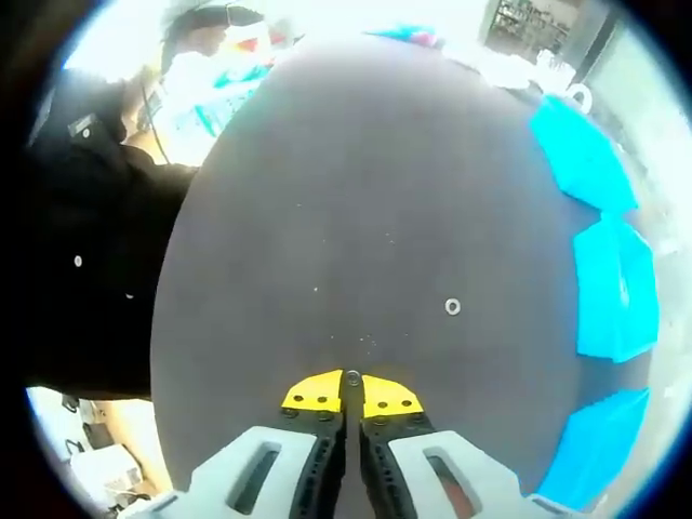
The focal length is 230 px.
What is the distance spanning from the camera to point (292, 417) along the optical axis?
0.061 meters

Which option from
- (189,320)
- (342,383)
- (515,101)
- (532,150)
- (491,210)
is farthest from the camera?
(515,101)

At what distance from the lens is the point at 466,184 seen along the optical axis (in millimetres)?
152

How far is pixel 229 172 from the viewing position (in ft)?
0.506

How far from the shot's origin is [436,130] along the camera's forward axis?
16.6 cm

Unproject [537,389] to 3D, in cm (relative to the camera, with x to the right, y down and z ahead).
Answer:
(13.3, 9.1, 11.2)

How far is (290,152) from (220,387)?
177 mm

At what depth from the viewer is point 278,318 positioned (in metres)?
0.127

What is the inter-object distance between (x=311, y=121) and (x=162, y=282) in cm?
18.2

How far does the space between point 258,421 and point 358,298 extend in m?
0.102

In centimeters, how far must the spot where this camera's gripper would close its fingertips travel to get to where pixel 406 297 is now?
4.1

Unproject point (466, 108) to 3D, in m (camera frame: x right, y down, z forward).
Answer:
(0.114, -0.167, 0.179)

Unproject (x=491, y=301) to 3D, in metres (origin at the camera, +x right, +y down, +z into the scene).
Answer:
(0.086, 0.022, 0.130)

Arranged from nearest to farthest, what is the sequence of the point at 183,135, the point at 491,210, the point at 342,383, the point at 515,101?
the point at 342,383 → the point at 491,210 → the point at 515,101 → the point at 183,135

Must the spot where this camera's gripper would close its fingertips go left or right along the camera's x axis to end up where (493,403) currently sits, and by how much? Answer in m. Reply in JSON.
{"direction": "right", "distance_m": 0.078}

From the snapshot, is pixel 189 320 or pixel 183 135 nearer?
pixel 189 320

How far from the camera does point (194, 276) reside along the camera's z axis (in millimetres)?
132

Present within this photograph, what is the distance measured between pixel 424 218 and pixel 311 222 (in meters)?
0.073

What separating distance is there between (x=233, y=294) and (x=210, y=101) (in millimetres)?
1355

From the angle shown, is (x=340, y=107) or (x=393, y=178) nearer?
(x=393, y=178)

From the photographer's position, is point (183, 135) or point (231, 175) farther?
point (183, 135)

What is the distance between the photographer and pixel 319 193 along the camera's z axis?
148 millimetres

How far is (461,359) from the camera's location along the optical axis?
4.75 inches

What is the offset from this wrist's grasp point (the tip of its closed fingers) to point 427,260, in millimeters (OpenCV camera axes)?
(31, -60, 9)

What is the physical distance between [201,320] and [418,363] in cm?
14.1

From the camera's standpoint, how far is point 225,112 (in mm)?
908

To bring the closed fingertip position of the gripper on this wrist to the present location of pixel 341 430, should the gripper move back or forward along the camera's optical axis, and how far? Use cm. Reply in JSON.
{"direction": "back", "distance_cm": 6.9}
